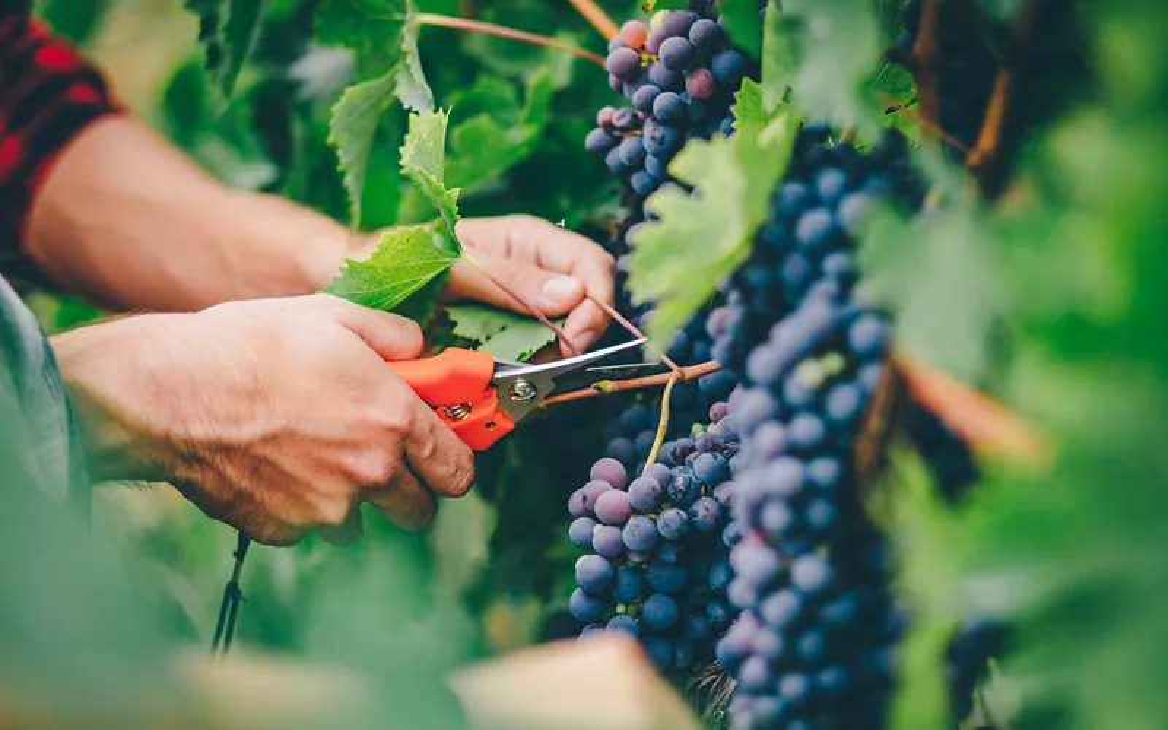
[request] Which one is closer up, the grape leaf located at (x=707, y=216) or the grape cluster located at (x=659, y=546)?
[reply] The grape leaf
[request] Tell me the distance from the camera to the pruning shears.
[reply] 51.5 centimetres
